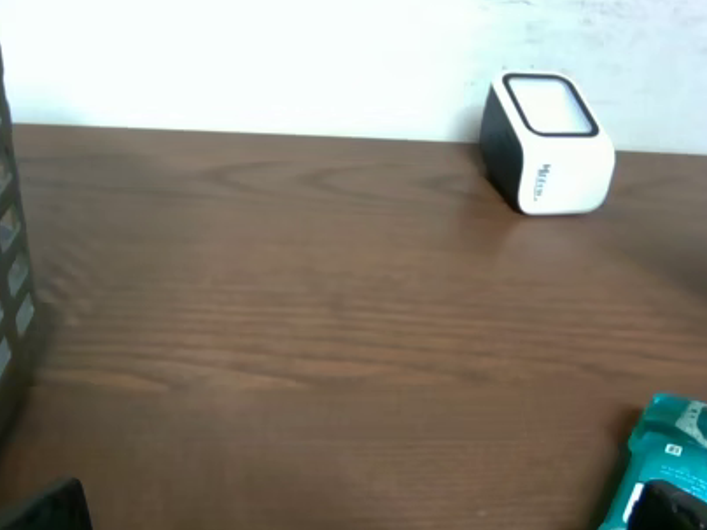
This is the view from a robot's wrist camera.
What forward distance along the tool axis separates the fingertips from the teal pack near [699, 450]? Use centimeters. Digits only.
13
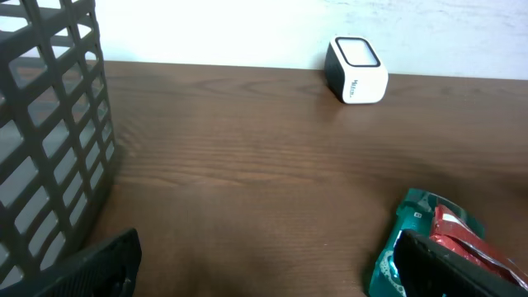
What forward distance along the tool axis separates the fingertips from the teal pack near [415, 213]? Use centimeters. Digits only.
14
